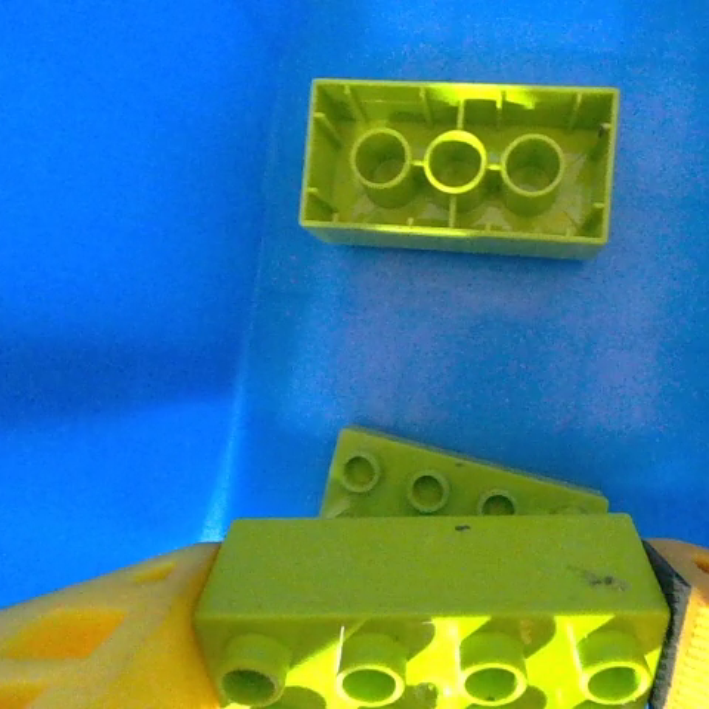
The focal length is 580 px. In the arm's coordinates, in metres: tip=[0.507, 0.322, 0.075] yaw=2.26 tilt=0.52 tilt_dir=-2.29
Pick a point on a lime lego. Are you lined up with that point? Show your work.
Lime lego: at (432, 598)
Where the gripper would land: (433, 575)
Gap right in the image ≈ 0.001 m
Gap up in the image ≈ 0.003 m
Image right, in the arm's axes = (cos(yaw), sin(yaw)) = (cos(2.26), sin(2.26)) = (-0.636, 0.772)
Image up, in the arm's axes = (-sin(yaw), cos(yaw)) = (-0.772, -0.636)
Move = gap right * image right + gap up * image up = 0.001 * (-0.636, 0.772) + 0.003 * (-0.772, -0.636) = (-0.003, -0.001) m
Goal = tip + move = (0.507, 0.322) + (-0.003, -0.001) = (0.504, 0.321) m
Distance to move = sqrt((-0.003)^2 + (-0.001)^2) = 0.003 m
Lined up (within 0.02 m)? 0.003 < 0.02, so yes
